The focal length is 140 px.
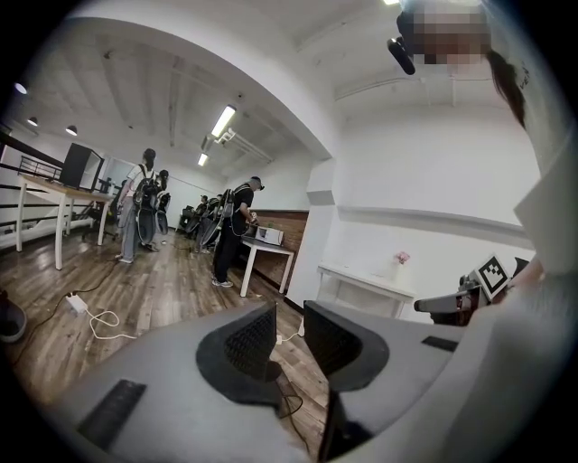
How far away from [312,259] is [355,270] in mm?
582

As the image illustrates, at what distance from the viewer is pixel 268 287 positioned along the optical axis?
7.682 feet

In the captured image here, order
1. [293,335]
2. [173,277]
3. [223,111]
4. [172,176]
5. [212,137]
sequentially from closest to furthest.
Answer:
1. [293,335]
2. [173,277]
3. [223,111]
4. [212,137]
5. [172,176]

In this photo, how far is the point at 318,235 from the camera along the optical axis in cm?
178.9

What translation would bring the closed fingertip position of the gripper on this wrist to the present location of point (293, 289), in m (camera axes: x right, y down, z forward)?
(0.043, 0.786, 1.732)

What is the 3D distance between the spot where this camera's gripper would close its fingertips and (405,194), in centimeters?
165.5

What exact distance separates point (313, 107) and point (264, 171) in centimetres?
248.4

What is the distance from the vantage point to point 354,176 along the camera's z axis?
5.323ft

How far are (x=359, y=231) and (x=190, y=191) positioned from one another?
6.332 metres

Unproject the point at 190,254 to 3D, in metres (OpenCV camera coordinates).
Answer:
(-2.319, 0.557, 2.748)

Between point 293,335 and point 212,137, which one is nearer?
point 293,335

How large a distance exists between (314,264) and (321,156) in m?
1.513

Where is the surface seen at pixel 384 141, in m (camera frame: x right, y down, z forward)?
(1.252, -1.181, 1.395)

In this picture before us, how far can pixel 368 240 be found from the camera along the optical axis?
145.8 centimetres

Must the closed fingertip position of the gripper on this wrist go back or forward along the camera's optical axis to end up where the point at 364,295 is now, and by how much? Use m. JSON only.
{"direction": "forward", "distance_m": 1.236}

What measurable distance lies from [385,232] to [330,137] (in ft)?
4.729

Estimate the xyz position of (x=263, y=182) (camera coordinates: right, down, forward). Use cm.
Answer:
(-69.6, -129.0, 346.5)

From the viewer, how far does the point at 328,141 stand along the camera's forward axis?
5.300 feet

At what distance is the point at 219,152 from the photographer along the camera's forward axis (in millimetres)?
4093

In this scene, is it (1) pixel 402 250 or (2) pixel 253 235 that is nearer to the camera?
(1) pixel 402 250

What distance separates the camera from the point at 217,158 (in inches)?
180.79

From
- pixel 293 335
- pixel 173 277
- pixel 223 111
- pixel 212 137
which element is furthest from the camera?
pixel 212 137

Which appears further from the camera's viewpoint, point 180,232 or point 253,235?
point 180,232

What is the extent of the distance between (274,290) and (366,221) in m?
1.811

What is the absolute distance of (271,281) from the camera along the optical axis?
8.224ft

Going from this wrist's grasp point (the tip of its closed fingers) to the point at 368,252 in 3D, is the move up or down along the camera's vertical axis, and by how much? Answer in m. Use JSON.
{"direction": "down", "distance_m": 0.199}

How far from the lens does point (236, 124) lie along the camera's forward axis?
8.792 ft
